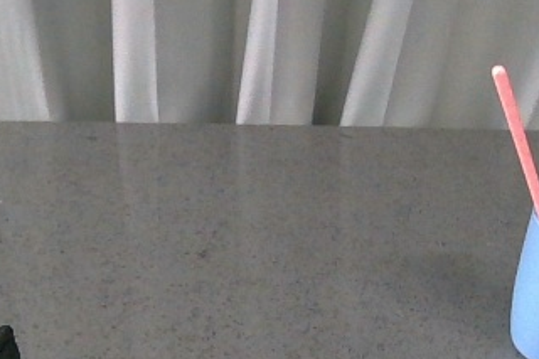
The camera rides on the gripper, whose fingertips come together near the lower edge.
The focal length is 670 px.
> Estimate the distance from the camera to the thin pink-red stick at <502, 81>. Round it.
~35 cm.
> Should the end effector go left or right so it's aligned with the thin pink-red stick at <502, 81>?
Right.
